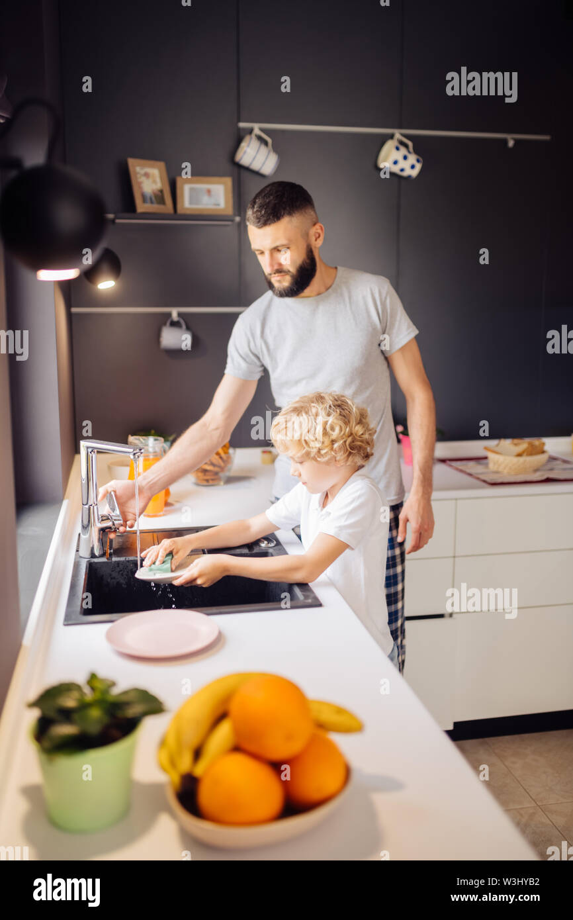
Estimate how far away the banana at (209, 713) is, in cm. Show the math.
Edge pixels: (250, 672), (179, 775)
Real span ~ 12.4 cm
Span in the image = sqrt((250 - 179)**2 + (775 - 672)**2) = 125 px
Focal length ~ 730 px
Depth = focal length * real span / span in the image = 730 * 12.4 / 125 = 72.4 cm
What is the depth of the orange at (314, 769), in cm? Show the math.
Edge pixels: (317, 730), (317, 806)
Real span ~ 7.1 cm
Span in the image = 806 - 730 = 76 px
Depth = focal length * real span / span in the image = 730 * 7.1 / 76 = 68.2 cm
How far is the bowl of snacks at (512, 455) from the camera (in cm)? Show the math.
Edge pixels: (487, 457), (548, 455)
Real span ~ 21.7 cm
Span in the image = sqrt((548 - 487)**2 + (457 - 455)**2) = 61 px
Depth = focal length * real span / span in the image = 730 * 21.7 / 61 = 259.7 cm
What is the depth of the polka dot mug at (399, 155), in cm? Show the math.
Edge pixels: (380, 149), (421, 169)
Real span ~ 17.0 cm
Span in the image = sqrt((421 - 380)**2 + (169 - 149)**2) = 46 px
Depth = focal length * real span / span in the image = 730 * 17.0 / 46 = 269.8 cm
